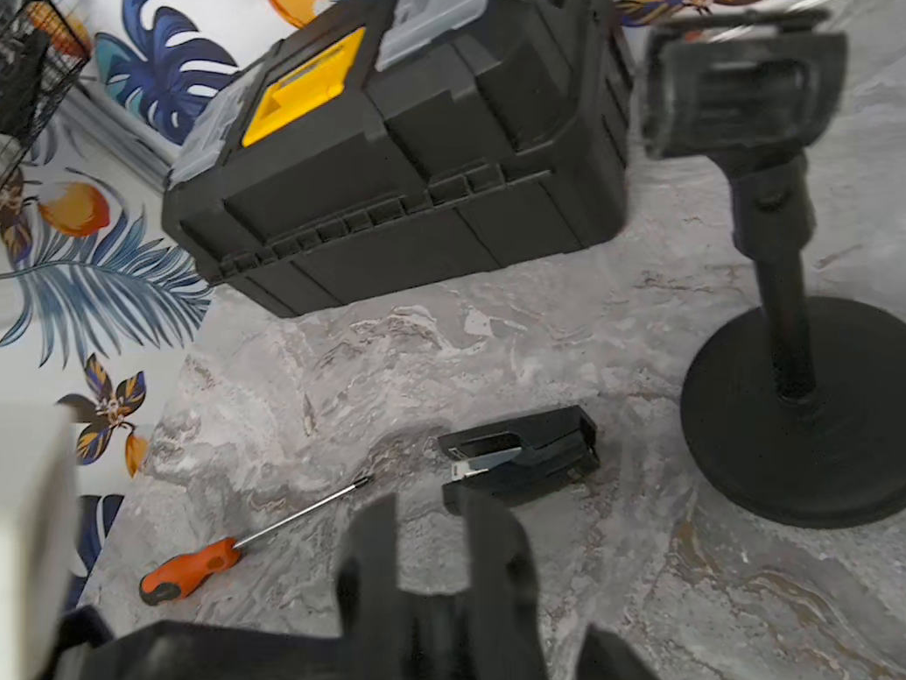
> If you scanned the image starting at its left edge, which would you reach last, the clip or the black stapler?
the clip
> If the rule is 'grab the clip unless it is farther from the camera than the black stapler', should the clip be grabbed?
yes
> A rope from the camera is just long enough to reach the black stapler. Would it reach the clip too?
yes
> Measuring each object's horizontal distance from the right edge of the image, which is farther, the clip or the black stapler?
the black stapler
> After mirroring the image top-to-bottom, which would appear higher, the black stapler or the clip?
the black stapler
